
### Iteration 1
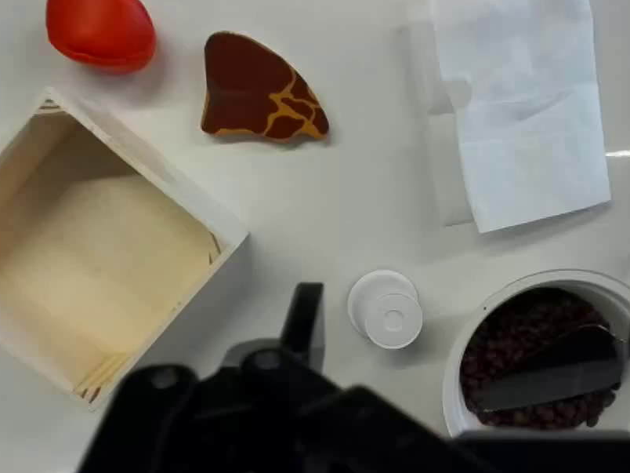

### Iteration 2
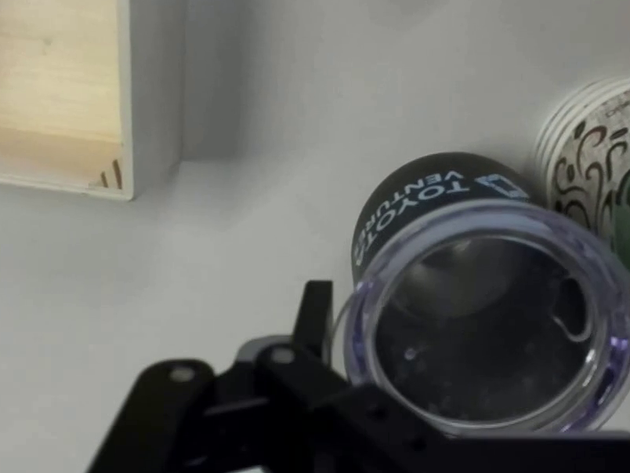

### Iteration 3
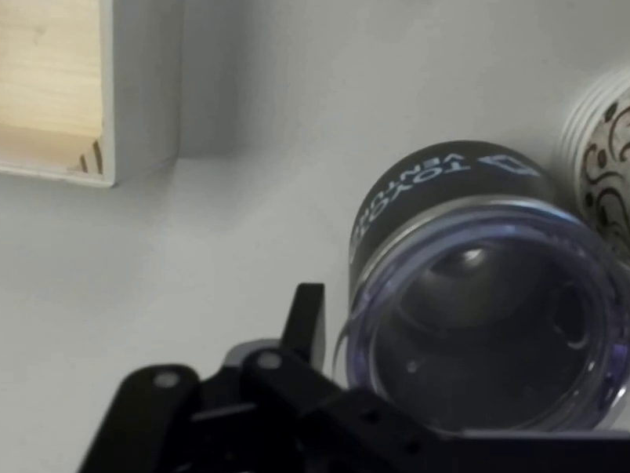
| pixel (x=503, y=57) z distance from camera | 24 centimetres |
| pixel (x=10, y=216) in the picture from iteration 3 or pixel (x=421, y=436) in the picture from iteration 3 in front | pixel (x=421, y=436) in the picture from iteration 3 |
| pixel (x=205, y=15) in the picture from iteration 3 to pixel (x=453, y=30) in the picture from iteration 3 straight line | 10 centimetres |
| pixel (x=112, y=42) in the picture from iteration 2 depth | 27 centimetres |
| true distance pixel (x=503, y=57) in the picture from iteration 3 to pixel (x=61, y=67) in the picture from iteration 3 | 19 centimetres |
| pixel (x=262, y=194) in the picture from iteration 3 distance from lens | 27 centimetres |
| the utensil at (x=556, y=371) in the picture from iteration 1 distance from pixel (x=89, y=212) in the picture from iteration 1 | 34 centimetres |
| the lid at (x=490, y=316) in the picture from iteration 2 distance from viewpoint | 17 centimetres |
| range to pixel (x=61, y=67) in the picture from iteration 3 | 26 centimetres |
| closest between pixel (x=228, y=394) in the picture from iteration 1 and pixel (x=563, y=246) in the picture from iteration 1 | pixel (x=228, y=394) in the picture from iteration 1 |
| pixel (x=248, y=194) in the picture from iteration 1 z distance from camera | 39 centimetres |
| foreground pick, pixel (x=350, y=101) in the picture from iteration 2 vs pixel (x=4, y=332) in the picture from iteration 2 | pixel (x=350, y=101) in the picture from iteration 2 |
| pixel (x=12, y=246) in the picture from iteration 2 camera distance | 31 centimetres |
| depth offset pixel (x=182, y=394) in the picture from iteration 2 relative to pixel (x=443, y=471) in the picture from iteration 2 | 3 centimetres |
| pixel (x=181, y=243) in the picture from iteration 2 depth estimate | 30 centimetres |
